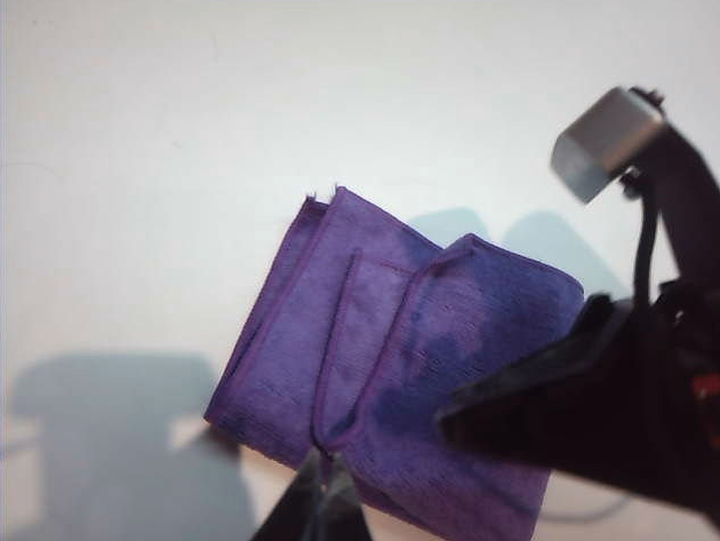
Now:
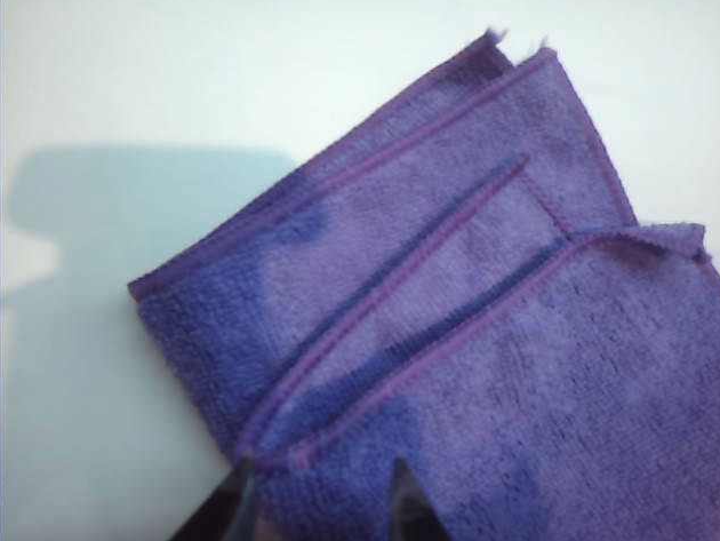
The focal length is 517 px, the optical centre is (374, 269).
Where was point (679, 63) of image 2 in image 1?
[465, 168]
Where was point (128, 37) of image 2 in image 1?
[159, 154]
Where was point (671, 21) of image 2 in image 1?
[459, 147]
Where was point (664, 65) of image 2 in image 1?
[456, 169]
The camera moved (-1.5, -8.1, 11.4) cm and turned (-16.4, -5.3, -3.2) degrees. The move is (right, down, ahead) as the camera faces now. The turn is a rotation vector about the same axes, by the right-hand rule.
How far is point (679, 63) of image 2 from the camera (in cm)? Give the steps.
Match in image 1: (465, 168)
Lens distortion: small
With the camera's turn undone = (465, 168) rotated by (16.4, 5.3, 3.2) degrees = (539, 4)
Parallax in x = 539 − 679 = -140 px
Pixels from centre = 539 − 374 = 165 px
Depth = (focal length × move right − pixels from centre × move ahead) / parallax = (517 × (-1.5) − 165 × 11.4) / (-140) = (-775.5 − 1881) / (-140) = -2656.5 / (-140) = 19.0 cm
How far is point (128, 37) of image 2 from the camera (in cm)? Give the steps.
Match in image 1: (159, 154)
Lens distortion: small
With the camera's turn undone = (159, 154) rotated by (16.4, 5.3, 3.2) degrees = (204, -22)
Parallax in x = 204 − 128 = 76 px
Pixels from centre = 204 − 374 = -170 px
Depth = (focal length × move right − pixels from centre × move ahead) / parallax = (517 × (-1.5) − (-170) × 11.4) / 76 = (-775.5 − (-1938)) / 76 = 1162.5 / 76 = 15.3 cm
